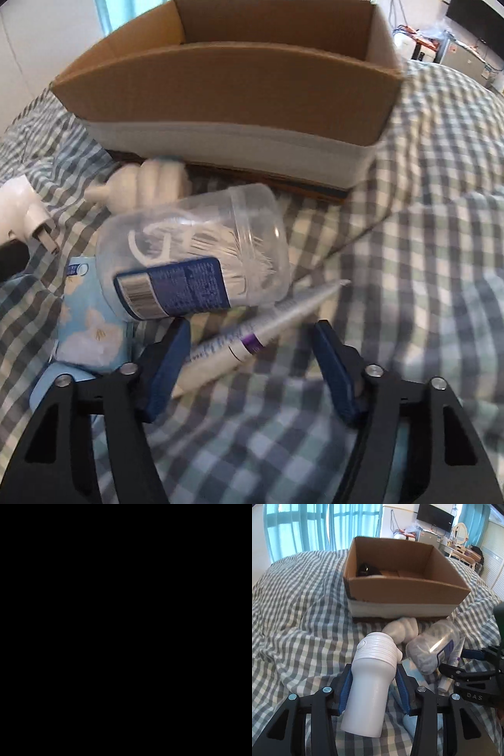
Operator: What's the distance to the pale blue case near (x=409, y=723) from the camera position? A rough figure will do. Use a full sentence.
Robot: As far as I can tell, the pale blue case near (x=409, y=723) is 109mm from the camera.
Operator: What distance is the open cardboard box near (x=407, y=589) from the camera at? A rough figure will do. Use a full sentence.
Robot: In camera coordinates, the open cardboard box near (x=407, y=589) has a depth of 153mm.
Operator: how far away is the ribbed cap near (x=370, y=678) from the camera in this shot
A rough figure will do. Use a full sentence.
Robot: The ribbed cap near (x=370, y=678) has a depth from the camera of 86mm.
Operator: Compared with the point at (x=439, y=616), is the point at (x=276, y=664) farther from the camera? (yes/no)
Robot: no
